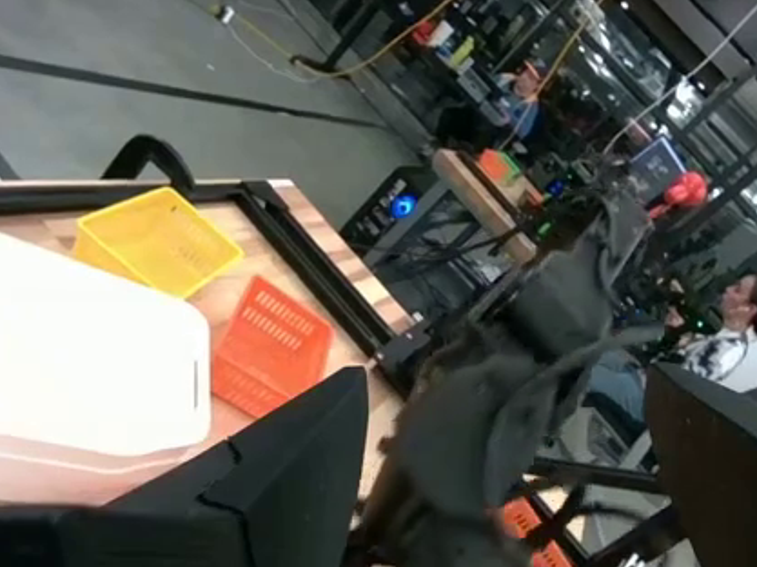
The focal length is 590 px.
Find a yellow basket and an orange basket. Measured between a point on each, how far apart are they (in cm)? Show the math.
Yellow basket: at (146, 238), depth: about 64.1 cm
Orange basket: at (271, 353), depth: about 65.0 cm
Offset in the image plane: about 18.5 cm
Depth offset = 65.0 - 64.1 = 0.9 cm
Distance = sqrt(offset in the image plane^2 + depth offset^2) = sqrt(18.5^2 + 0.9^2) = 18.5 cm
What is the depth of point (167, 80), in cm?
272.3
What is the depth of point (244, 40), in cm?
378.8
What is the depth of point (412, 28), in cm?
429.6
